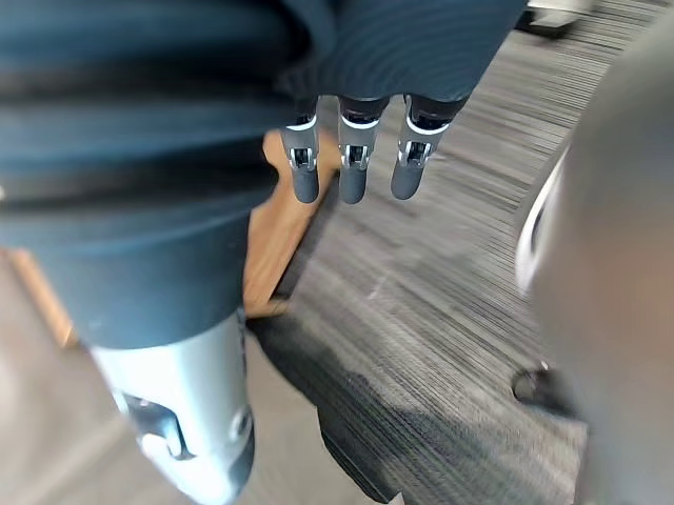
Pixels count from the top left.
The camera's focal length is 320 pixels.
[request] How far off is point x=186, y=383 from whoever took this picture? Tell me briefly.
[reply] It's 7.4 cm away.
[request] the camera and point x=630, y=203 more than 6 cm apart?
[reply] Yes.
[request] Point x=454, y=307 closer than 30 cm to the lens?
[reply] No.
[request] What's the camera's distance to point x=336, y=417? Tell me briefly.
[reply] I'd estimate 69.8 cm.
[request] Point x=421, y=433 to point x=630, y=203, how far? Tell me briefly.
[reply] About 62.2 cm, straight-line.
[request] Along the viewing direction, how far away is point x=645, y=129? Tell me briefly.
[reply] Looks like 11.2 cm.
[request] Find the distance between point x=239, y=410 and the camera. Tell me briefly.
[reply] Looks like 8.6 cm.
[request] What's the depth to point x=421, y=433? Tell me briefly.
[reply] Somewhere near 62.1 cm.
